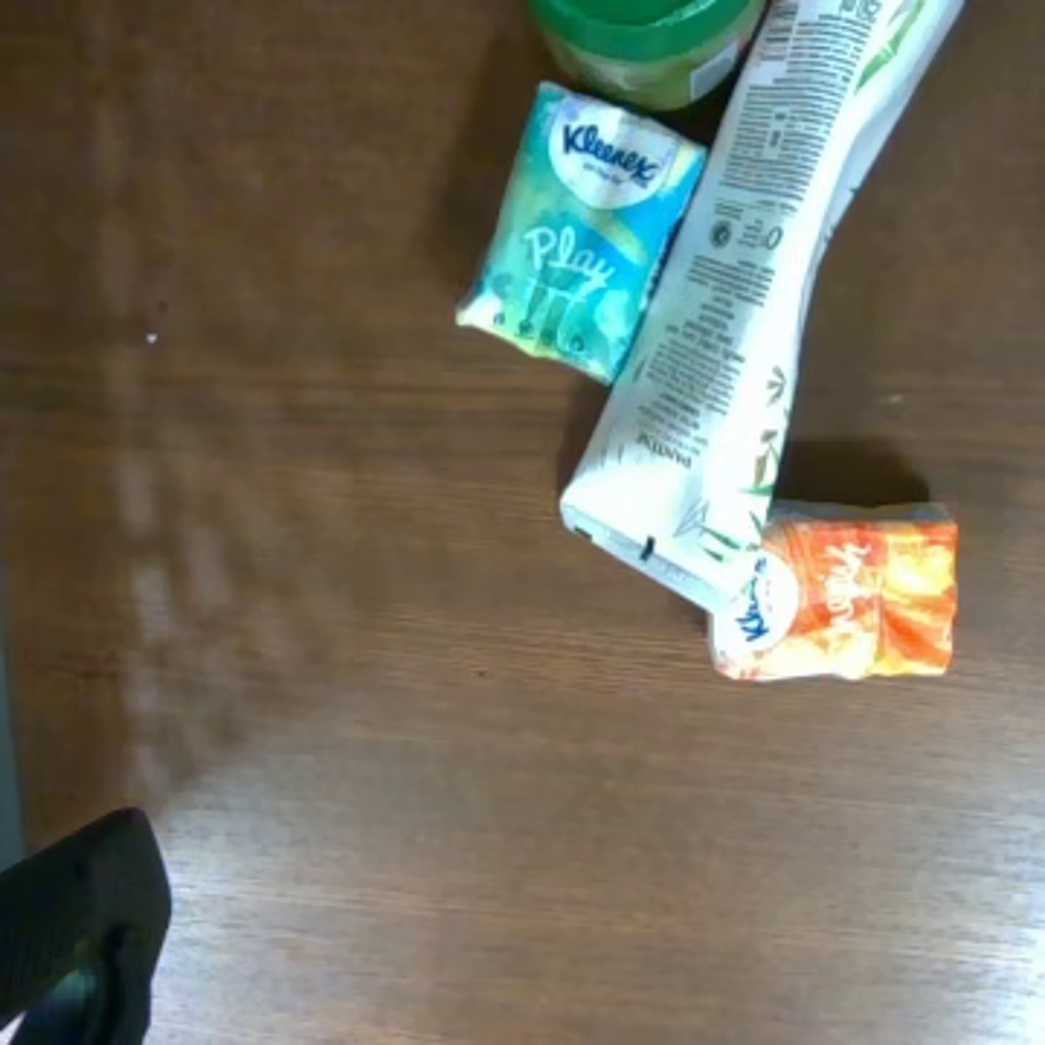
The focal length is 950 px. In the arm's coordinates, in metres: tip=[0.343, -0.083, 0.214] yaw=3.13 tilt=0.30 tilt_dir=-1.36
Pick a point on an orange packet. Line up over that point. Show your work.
Orange packet: pixel (843, 611)
Where the gripper would land: (676, 537)
Error right in the picture ≈ 0.051 m
Error up in the picture ≈ -0.023 m
Picture right, in the arm's axes = (cos(yaw), sin(yaw)) = (cos(3.13), sin(3.13)) = (-1.000, 0.012)
Picture up, in the arm's axes = (-sin(yaw), cos(yaw)) = (-0.012, -1.000)
Move = error right × picture right + error up × picture up = 0.051 × (-1.000, 0.012) + (-0.023) × (-0.012, -1.000) = (-0.051, 0.024) m
Target = tip + move = (0.343, -0.083) + (-0.051, 0.024) = (0.292, -0.059) m
Distance to move = √((-0.051)² + 0.024²) = 0.056 m
Lined up to begin with (within 0.02 m)? 0.056 ≥ 0.02, so no
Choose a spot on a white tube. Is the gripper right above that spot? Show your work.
White tube: pixel (669, 494)
Where the gripper would land: (676, 537)
Error right in the picture ≈ -0.003 m
Error up in the picture ≈ 0.013 m
Picture right, in the arm's axes = (cos(yaw), sin(yaw)) = (cos(3.13), sin(3.13)) = (-1.000, 0.012)
Picture up, in the arm's axes = (-sin(yaw), cos(yaw)) = (-0.012, -1.000)
Move = error right × picture right + error up × picture up = -0.003 × (-1.000, 0.012) + 0.013 × (-0.012, -1.000) = (0.003, -0.013) m
Target = tip + move = (0.343, -0.083) + (0.003, -0.013) = (0.346, -0.096) m
Distance to move = √(0.003² + (-0.013)²) = 0.013 m
Lined up (within 0.02 m)? 0.013 < 0.02, so yes
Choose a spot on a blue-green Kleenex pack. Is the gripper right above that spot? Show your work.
Blue-green Kleenex pack: pixel (605, 178)
Where the gripper would land: (676, 537)
Error right in the picture ≈ -0.022 m
Error up in the picture ≈ 0.103 m
Picture right, in the arm's axes = (cos(yaw), sin(yaw)) = (cos(3.13), sin(3.13)) = (-1.000, 0.012)
Picture up, in the arm's axes = (-sin(yaw), cos(yaw)) = (-0.012, -1.000)
Move = error right × picture right + error up × picture up = -0.022 × (-1.000, 0.012) + 0.103 × (-0.012, -1.000) = (0.021, -0.103) m
Target = tip + move = (0.343, -0.083) + (0.021, -0.103) = (0.364, -0.186) m
Distance to move = √(0.021² + (-0.103)²) = 0.105 m
Lined up (within 0.02 m)? 0.105 ≥ 0.02, so no
